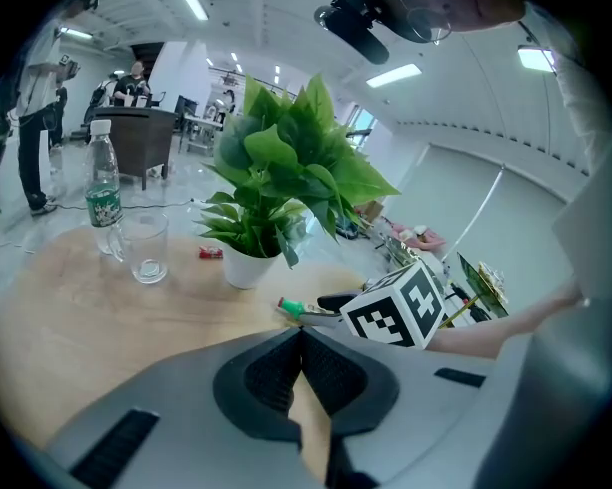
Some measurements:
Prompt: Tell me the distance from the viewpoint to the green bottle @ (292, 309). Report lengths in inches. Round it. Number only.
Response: 10

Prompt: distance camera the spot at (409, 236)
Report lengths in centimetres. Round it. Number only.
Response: 208

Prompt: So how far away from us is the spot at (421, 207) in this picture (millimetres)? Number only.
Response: 2624

